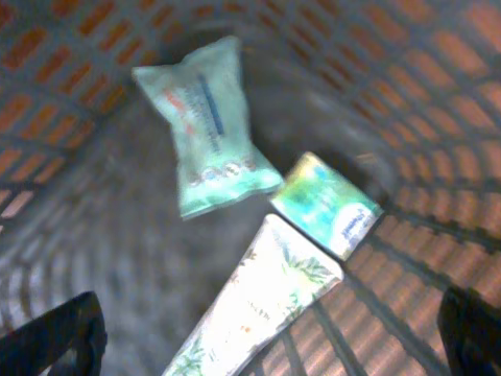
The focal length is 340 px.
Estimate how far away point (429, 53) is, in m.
0.17
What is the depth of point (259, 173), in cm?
26.0
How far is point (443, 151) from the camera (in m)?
0.23
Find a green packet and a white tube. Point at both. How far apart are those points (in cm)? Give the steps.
Green packet: at (319, 202), depth ≈ 26.7 cm
White tube: at (285, 275), depth ≈ 27.1 cm
Difference across the image ≈ 6.4 cm
Depth difference = 27.1 − 26.7 = 0.4 cm
Distance = √(difference across the image² + depth difference²) = √(6.4² + 0.4²) = 6.4 cm
